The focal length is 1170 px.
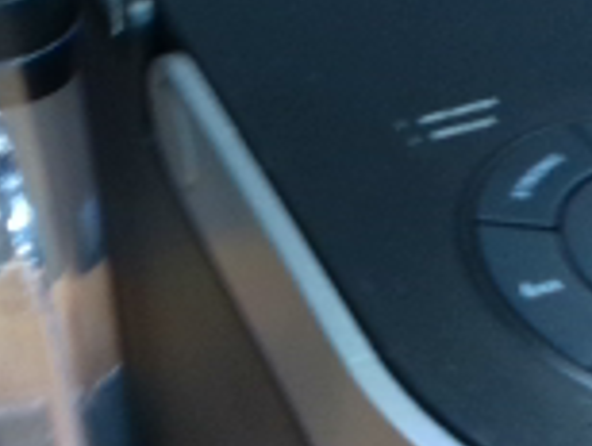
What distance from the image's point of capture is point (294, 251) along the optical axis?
19.0 cm

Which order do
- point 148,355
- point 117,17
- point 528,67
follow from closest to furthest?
point 528,67
point 117,17
point 148,355

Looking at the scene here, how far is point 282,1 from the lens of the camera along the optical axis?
0.802ft

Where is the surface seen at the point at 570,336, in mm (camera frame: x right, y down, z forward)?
(40, 16, 177)

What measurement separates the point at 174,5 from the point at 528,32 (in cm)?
7.1

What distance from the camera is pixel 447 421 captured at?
16.6 cm

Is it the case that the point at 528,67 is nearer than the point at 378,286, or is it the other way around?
the point at 378,286

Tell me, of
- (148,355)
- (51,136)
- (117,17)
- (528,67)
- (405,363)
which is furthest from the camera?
(148,355)

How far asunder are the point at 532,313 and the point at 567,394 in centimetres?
1.5

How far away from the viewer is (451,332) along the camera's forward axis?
177 mm

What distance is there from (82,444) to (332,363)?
127 mm

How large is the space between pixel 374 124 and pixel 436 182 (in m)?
0.019

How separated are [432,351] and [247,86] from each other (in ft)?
0.233

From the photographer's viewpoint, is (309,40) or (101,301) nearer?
(309,40)

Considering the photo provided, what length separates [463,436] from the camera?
0.165 meters

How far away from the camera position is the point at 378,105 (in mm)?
218

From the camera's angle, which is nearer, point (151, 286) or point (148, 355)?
point (151, 286)

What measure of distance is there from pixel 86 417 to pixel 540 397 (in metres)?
0.213

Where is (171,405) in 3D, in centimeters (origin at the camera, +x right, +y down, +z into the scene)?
(-3.4, 4.9, 31.5)

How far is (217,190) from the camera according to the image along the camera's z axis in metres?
0.217

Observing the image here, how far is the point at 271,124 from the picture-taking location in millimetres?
213

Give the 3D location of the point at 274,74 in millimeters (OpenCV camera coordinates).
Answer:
(-4, -28, 225)

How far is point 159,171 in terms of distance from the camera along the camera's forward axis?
0.255 meters
